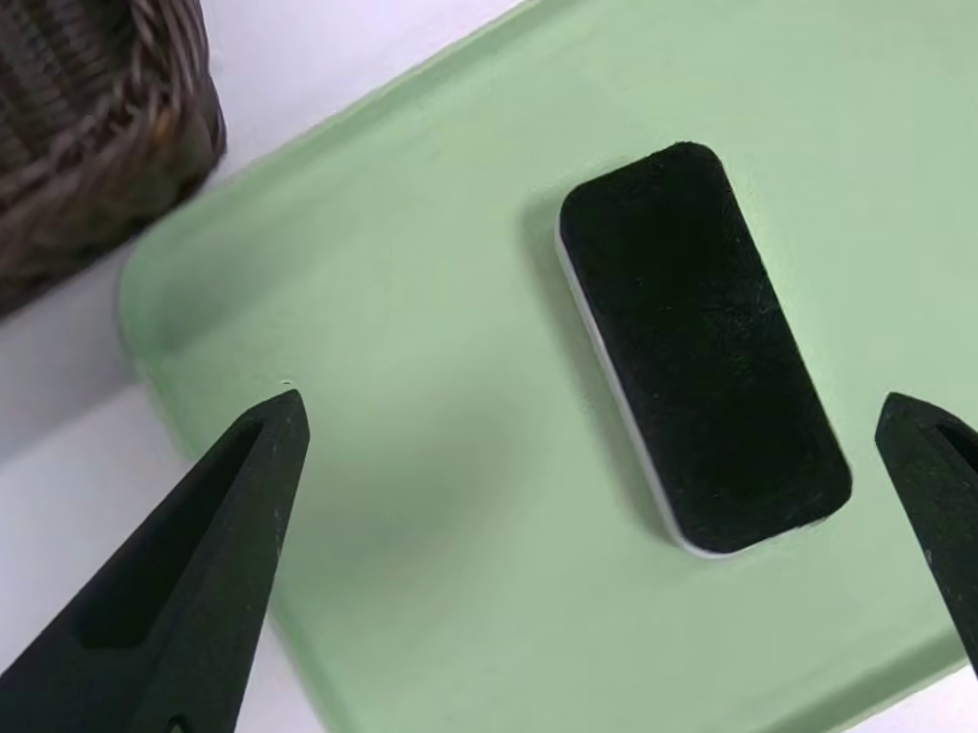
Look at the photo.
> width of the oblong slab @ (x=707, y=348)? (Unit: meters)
0.057 m
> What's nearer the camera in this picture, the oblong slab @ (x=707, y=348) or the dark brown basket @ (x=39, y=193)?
the dark brown basket
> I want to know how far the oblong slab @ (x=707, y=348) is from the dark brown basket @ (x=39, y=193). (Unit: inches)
7.3 in
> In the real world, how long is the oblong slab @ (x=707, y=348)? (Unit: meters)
0.124 m
